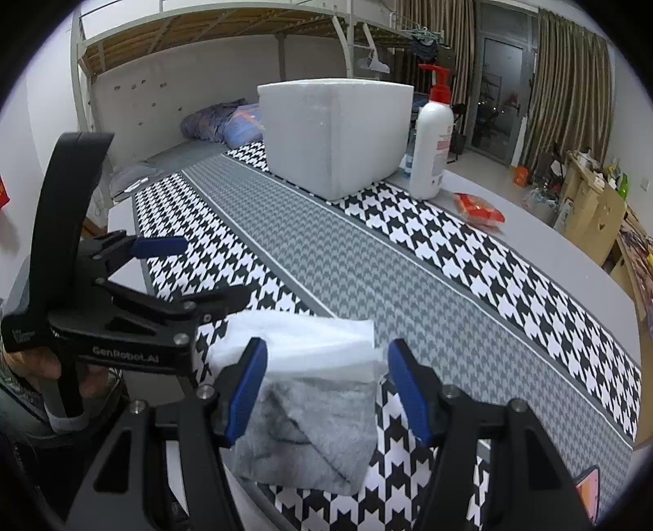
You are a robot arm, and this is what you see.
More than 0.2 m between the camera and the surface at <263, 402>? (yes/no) No
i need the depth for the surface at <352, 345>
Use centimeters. Close to 15.0 cm.
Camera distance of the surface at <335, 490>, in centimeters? Depth: 10.9 cm.
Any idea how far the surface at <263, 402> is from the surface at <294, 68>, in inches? About 121.2 in, straight-line.
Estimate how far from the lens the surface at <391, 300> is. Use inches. I'd say 8.4 in.
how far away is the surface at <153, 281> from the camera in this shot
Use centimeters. 23.2 cm, roughly.
